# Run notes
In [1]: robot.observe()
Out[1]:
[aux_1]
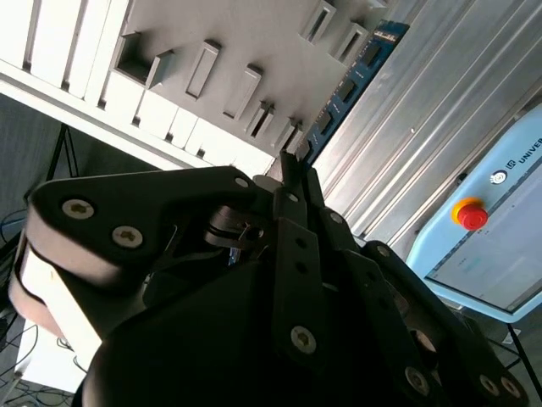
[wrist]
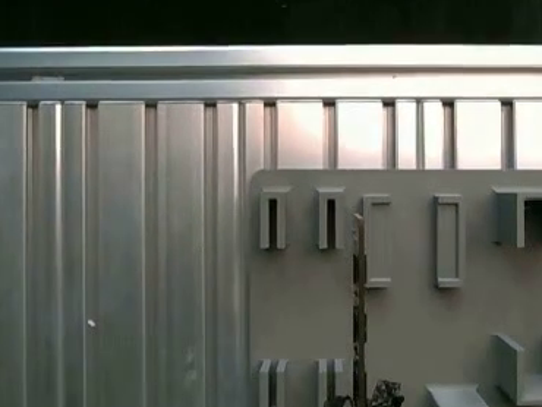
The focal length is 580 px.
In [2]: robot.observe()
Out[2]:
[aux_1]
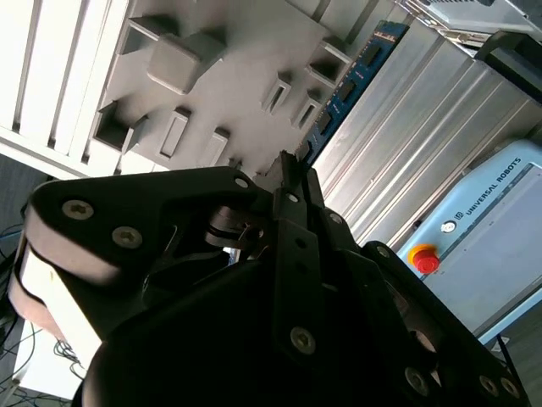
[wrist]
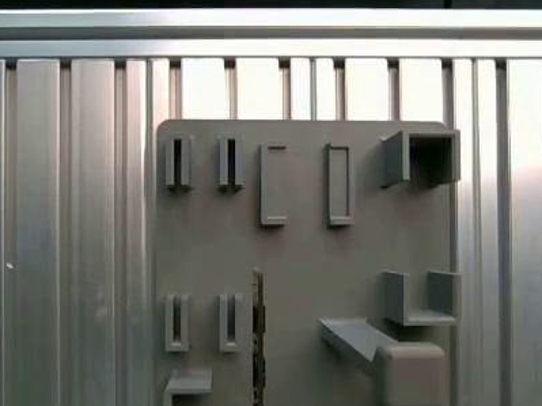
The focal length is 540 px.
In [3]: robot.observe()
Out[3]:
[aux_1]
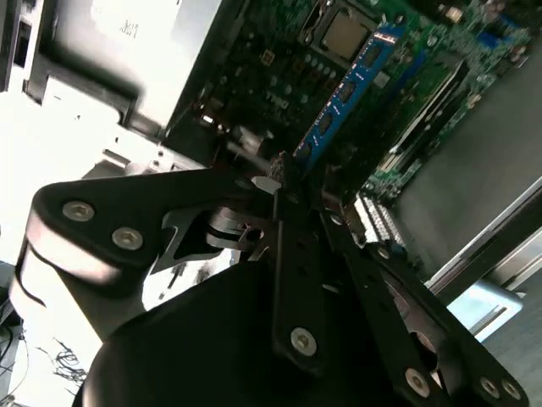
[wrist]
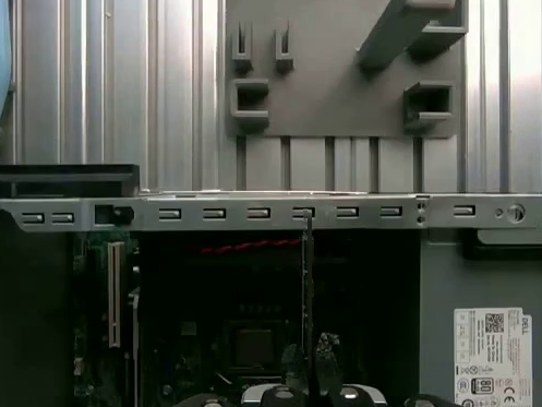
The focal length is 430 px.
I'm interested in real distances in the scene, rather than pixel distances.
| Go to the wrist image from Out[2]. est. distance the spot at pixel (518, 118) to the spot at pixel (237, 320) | 252 mm |
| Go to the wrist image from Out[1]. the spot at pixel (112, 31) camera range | 1225 mm |
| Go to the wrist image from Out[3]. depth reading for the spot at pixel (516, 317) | 230 mm |
